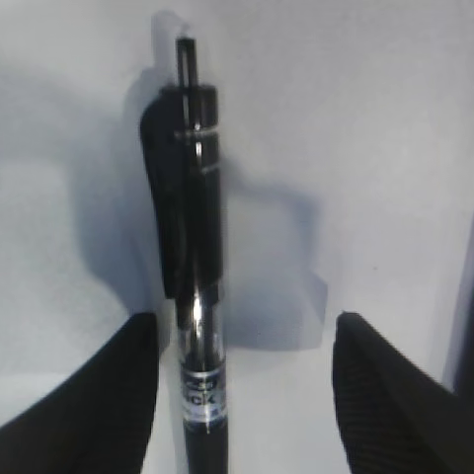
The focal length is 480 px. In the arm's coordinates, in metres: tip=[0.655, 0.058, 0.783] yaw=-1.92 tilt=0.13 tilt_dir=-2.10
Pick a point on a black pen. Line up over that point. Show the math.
Black pen: at (195, 286)
Spot straight below the gripper: (242, 331)
Gap right in the picture ≈ -0.013 m
Gap up in the picture ≈ 0.020 m
Picture right, in the arm's axes = (cos(yaw), sin(yaw)) = (cos(-1.92), sin(-1.92)) = (-0.342, -0.940)
Picture up, in the arm's axes = (-sin(yaw), cos(yaw)) = (0.940, -0.342)
Move = gap right × picture right + gap up × picture up = -0.013 × (-0.342, -0.940) + 0.020 × (0.940, -0.342) = (0.023, 0.005) m
Target = tip + move = (0.655, 0.058) + (0.023, 0.005) = (0.678, 0.063) m
Distance to move = √(0.023² + 0.005²) = 0.024 m
Lined up before moving (within 0.02 m)? 0.024 ≥ 0.02, so no
